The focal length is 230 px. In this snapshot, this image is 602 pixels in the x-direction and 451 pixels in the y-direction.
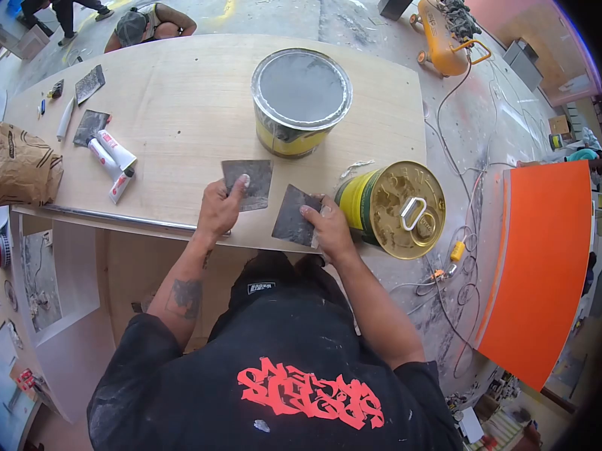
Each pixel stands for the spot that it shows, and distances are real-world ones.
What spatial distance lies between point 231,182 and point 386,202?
10.44 inches

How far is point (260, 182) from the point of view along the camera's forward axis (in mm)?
433

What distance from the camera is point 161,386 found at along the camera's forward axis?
15.1 cm

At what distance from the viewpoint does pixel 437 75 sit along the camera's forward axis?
148.2 centimetres

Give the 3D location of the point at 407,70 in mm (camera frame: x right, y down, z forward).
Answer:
(350, -482, 550)

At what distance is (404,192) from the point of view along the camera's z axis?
1.172 feet

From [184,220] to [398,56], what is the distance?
201.5 cm

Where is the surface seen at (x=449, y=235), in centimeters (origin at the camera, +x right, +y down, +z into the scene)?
(124.7, 8.3, 163.9)

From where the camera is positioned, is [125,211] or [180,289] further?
[125,211]

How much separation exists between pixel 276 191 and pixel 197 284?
0.270m

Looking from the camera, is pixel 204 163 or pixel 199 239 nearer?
pixel 199 239

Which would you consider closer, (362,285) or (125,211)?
(362,285)

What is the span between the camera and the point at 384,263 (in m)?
1.500

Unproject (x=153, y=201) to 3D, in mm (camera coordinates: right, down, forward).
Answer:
(-352, -57, 473)

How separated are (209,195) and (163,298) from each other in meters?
0.191

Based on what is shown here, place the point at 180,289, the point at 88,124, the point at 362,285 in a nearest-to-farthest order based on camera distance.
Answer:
the point at 180,289 < the point at 362,285 < the point at 88,124

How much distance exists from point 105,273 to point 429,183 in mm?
1715

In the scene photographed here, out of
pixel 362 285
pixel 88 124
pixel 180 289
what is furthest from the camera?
pixel 88 124

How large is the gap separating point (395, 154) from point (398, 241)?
1.017 ft

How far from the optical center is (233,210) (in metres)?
0.378

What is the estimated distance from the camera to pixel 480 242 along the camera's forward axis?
1.727 m

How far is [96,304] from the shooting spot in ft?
3.330

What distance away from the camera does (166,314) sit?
11.92 inches
